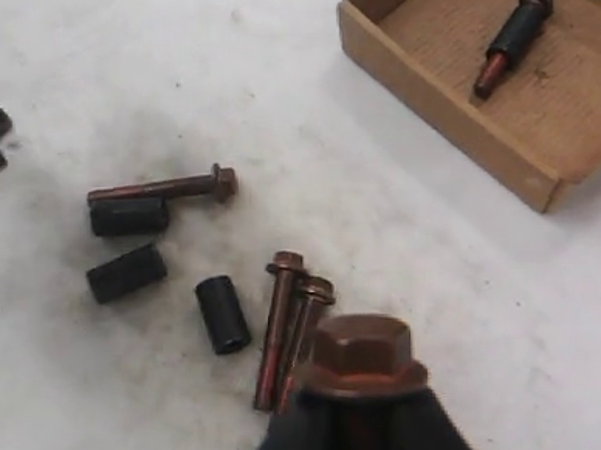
farther from viewpoint pixel (237, 379) vs the copper bolt at (361, 356): pixel (237, 379)
pixel (457, 382) camera depth (mm): 352
real distance pixel (124, 13) to the copper bolt at (361, 356) (mm): 386
estimated 3D distance, pixel (228, 109) to pixel (237, 379) (mm): 150
3D distance between pixel (558, 289) and pixel (405, 285) (mm): 76
